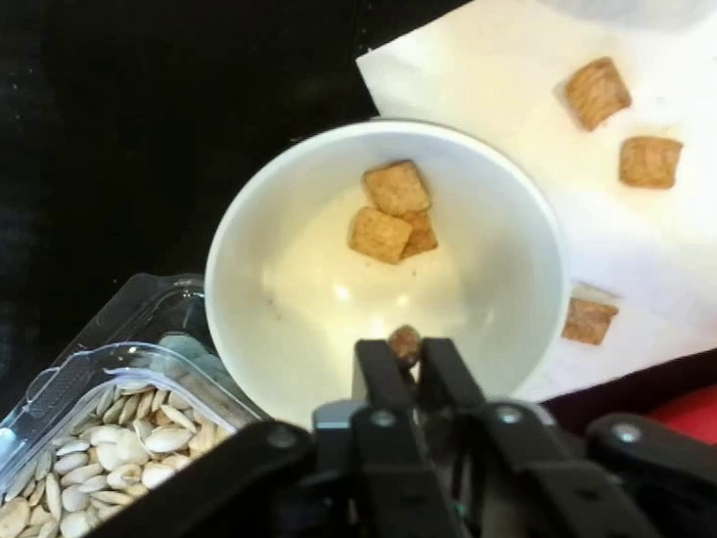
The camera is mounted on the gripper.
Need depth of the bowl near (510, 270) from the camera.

About 246 mm

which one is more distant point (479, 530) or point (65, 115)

Point (65, 115)

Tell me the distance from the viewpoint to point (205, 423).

About 267 mm

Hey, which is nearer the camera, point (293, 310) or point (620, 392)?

Point (293, 310)

